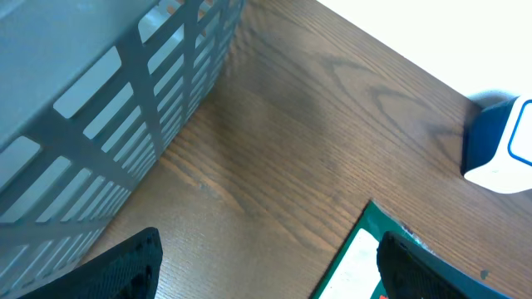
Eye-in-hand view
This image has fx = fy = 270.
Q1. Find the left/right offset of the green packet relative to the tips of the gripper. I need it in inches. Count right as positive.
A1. +3.9

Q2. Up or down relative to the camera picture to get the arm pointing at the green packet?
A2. down

